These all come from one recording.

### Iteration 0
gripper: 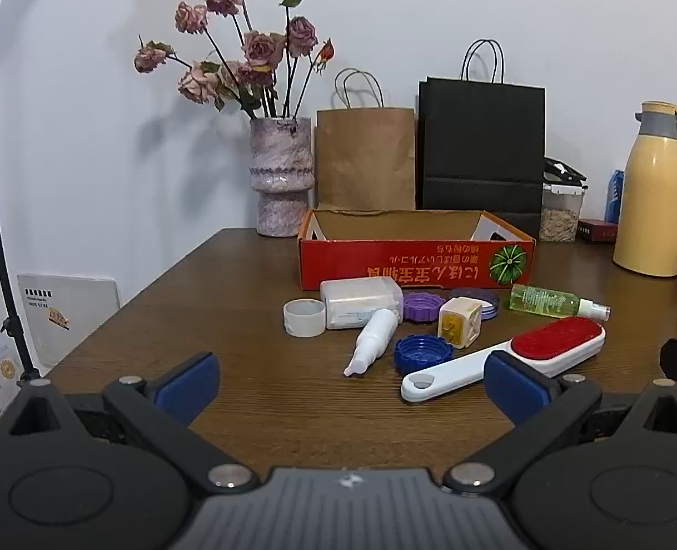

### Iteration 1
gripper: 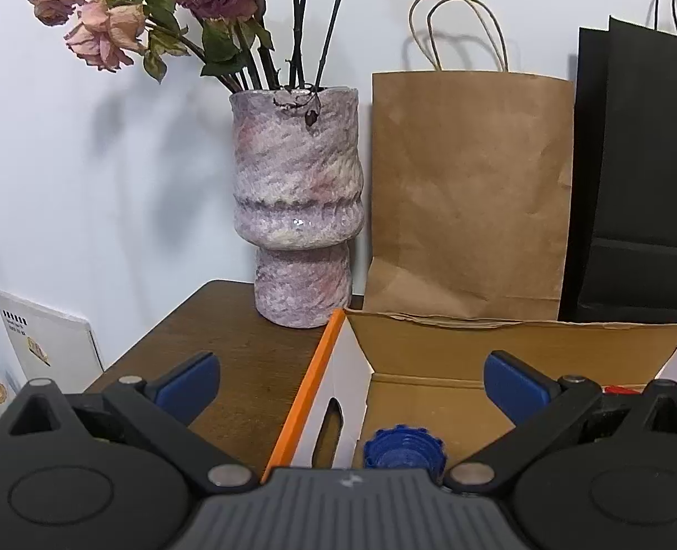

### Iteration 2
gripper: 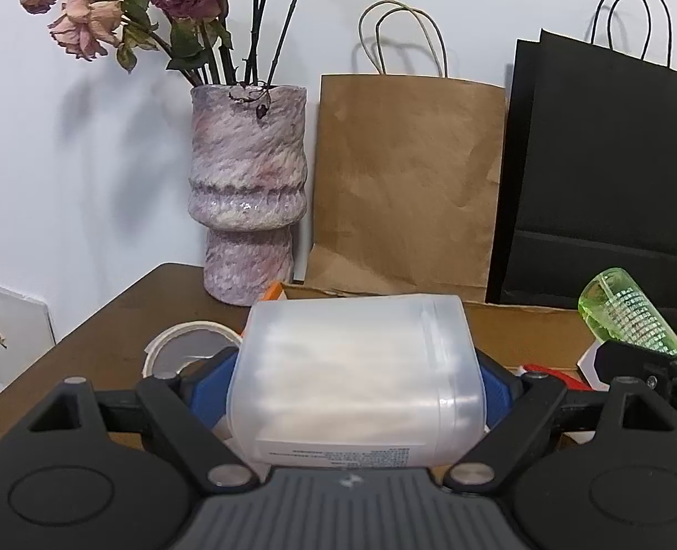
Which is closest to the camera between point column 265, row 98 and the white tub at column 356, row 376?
the white tub at column 356, row 376

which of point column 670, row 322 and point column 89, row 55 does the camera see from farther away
point column 670, row 322

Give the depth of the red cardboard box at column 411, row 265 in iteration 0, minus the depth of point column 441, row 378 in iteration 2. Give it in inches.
16.5 inches

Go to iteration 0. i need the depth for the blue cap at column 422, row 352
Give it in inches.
roughly 14.2 inches

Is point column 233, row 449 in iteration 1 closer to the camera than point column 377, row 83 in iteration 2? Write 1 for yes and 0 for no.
1

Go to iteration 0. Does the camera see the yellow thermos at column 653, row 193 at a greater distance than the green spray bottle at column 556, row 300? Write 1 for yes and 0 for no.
1

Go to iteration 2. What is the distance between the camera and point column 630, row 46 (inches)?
roughly 14.2 inches

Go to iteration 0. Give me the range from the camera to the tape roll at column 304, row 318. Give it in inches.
roughly 16.6 inches

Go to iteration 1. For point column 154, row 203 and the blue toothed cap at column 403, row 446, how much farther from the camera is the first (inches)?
roughly 11.8 inches

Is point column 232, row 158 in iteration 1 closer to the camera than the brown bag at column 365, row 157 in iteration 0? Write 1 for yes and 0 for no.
1

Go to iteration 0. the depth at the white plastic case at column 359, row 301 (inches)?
roughly 17.1 inches

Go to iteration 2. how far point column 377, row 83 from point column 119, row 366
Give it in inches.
roughly 14.9 inches

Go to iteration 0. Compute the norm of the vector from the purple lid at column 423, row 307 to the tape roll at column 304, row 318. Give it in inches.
roughly 5.3 inches

